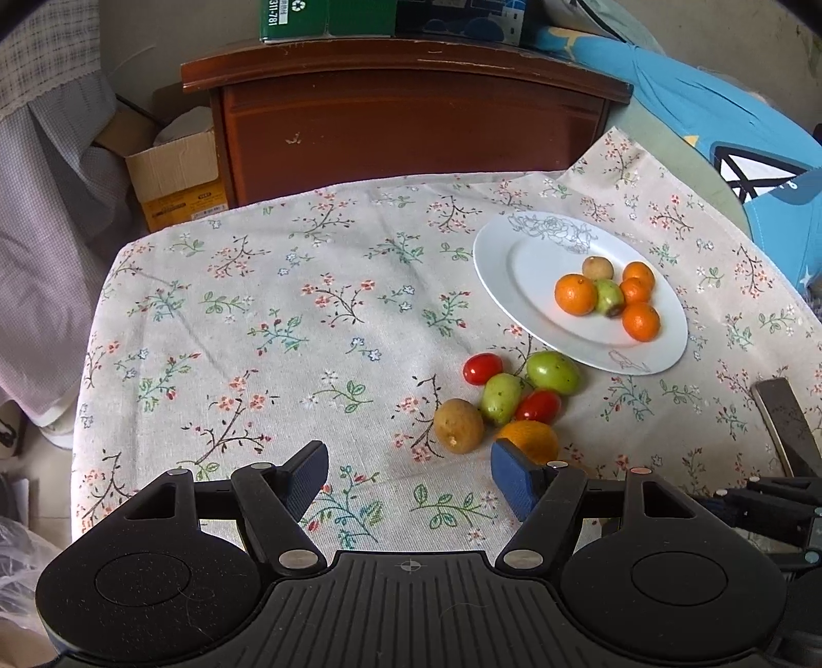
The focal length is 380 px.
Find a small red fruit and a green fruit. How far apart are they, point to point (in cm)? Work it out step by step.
Small red fruit: pixel (483, 365), depth: about 22.7 cm
Green fruit: pixel (549, 369), depth: about 22.1 cm
Gap across the image: about 4.0 cm
Depth gap = 22.7 - 22.1 = 0.6 cm
Straight-line distance = sqrt(gap across the image^2 + depth gap^2) = sqrt(4.0^2 + 0.6^2) = 4.0 cm
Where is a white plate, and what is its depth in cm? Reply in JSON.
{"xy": [523, 251], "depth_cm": 32.3}
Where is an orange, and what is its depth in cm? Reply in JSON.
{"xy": [575, 293], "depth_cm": 26.3}
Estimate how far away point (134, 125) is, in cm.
40.9
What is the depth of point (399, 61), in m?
0.263
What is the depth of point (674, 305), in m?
0.292
